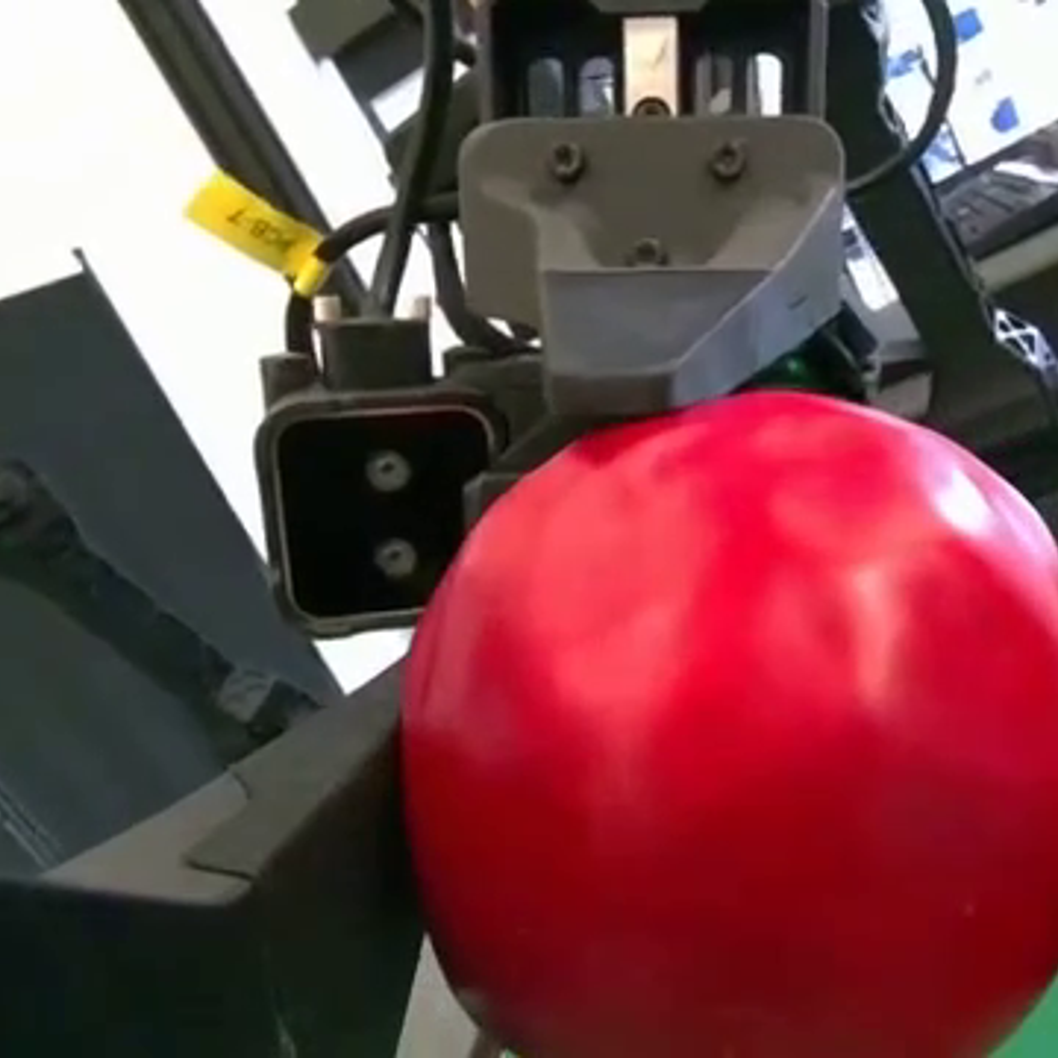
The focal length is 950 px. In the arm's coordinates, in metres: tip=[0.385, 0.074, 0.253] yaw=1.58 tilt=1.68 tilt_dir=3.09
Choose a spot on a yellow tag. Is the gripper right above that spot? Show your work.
Yellow tag: at (248, 216)
Spot straight below the gripper: (759, 689)
Gap right in the image ≈ -0.073 m
Gap up in the image ≈ 0.141 m
Image right, in the arm's axes = (cos(yaw), sin(yaw)) = (cos(1.58), sin(1.58)) = (-0.009, 1.000)
Image up, in the arm's axes = (-sin(yaw), cos(yaw)) = (-1.000, -0.009)
Move = gap right × image right + gap up × image up = -0.073 × (-0.009, 1.000) + 0.141 × (-1.000, -0.009) = (-0.140, -0.074) m
New position = tip + move = (0.385, 0.074) + (-0.140, -0.074) = (0.245, 0.000) m
Length of the move = √((-0.140)² + (-0.074)²) = 0.158 m
Lined up (within 0.02 m)? 0.158 ≥ 0.02, so no
